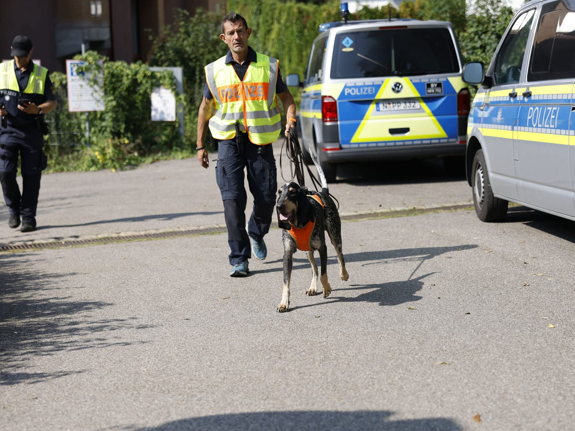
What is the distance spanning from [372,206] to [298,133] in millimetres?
7442

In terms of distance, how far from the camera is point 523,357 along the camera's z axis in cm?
433

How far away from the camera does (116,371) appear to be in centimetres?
445

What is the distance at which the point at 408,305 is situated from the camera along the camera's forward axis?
18.1 ft

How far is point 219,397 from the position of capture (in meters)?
3.97

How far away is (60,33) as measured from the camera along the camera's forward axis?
22.9 m

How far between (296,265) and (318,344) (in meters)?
2.41

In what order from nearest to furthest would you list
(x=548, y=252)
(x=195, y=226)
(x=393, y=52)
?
(x=548, y=252)
(x=195, y=226)
(x=393, y=52)

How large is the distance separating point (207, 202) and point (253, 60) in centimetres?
464

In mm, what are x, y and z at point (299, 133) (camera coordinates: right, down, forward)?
(248, -1674, 16640)

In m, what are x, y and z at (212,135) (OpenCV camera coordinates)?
(-0.62, -0.66, 6.74)

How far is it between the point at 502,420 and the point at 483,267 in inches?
122

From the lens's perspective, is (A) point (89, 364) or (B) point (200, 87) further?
(B) point (200, 87)

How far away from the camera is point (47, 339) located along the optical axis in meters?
5.15

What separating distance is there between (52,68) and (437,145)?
14279 mm

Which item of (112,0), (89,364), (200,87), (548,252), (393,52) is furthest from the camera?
(112,0)

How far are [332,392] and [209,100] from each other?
11.3 feet

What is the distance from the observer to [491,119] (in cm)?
801

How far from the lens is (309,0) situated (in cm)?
3933

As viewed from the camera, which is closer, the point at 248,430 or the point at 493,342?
the point at 248,430

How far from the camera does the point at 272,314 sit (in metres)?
5.48

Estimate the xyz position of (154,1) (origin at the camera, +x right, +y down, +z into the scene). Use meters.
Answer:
(-4.46, -7.17, 27.63)

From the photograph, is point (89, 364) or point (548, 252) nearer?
point (89, 364)
